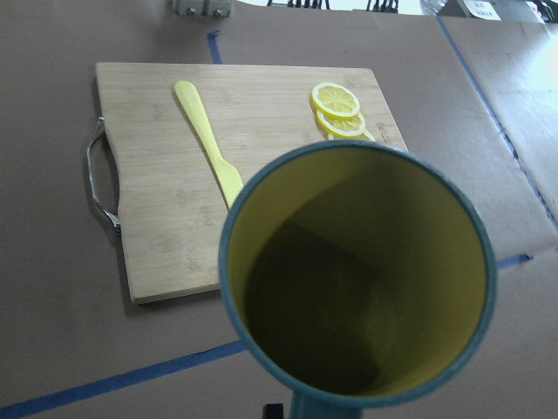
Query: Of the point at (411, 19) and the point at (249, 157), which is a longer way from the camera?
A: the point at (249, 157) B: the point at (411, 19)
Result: B
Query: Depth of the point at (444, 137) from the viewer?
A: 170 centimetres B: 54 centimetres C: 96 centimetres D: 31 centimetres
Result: B
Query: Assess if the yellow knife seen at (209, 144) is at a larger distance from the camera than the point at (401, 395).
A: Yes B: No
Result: A
